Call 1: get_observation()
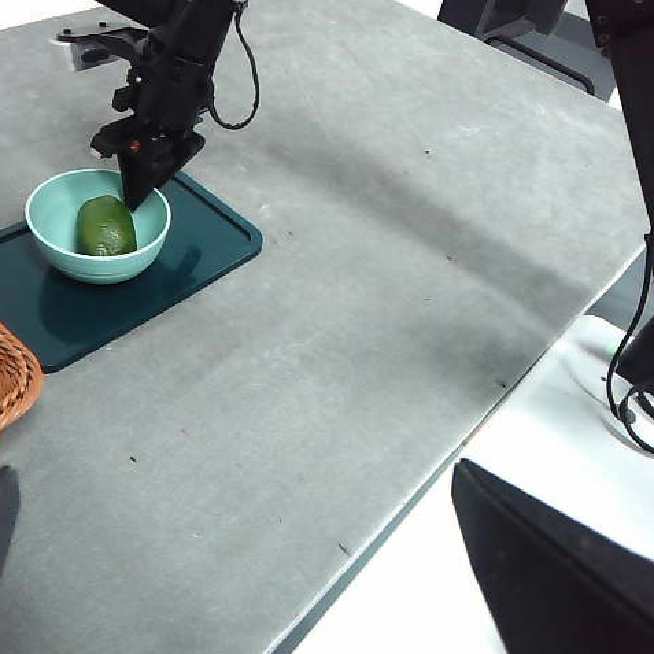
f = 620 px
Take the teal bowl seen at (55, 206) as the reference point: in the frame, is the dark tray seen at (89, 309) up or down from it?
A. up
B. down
B.
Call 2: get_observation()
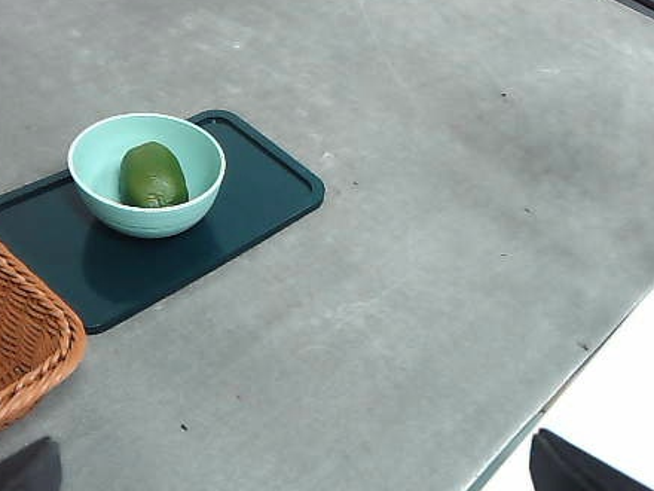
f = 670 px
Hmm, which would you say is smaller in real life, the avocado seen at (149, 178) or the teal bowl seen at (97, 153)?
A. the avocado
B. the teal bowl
A.
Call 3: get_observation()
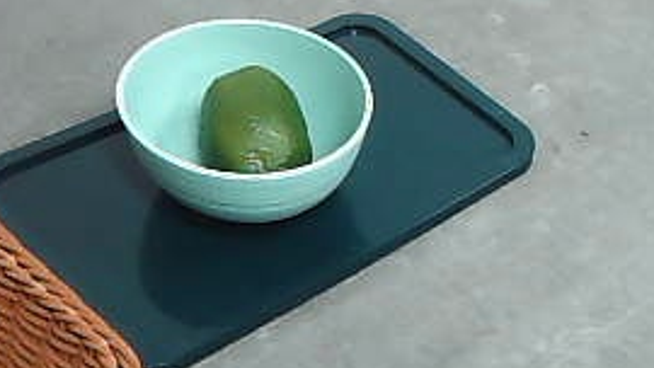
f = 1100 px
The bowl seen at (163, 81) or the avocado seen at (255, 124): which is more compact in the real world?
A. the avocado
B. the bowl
A.
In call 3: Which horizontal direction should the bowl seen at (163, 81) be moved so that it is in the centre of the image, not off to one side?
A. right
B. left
A.
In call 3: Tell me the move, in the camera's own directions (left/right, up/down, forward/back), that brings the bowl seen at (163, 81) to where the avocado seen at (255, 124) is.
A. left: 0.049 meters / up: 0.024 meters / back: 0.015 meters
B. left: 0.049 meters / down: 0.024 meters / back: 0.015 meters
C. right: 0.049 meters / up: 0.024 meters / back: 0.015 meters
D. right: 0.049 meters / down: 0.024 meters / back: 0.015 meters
D.
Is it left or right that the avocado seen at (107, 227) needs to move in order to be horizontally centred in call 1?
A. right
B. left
A.
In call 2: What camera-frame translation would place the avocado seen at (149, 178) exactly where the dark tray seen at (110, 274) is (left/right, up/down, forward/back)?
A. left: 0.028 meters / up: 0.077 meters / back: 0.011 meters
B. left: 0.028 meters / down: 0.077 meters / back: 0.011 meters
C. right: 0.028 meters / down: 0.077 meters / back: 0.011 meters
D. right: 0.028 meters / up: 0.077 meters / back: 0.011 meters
B.
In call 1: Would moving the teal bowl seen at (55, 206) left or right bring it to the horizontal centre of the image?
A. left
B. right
B.
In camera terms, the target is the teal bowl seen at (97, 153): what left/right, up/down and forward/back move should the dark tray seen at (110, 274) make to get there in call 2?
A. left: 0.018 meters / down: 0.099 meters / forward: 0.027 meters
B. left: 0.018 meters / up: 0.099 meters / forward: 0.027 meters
B.
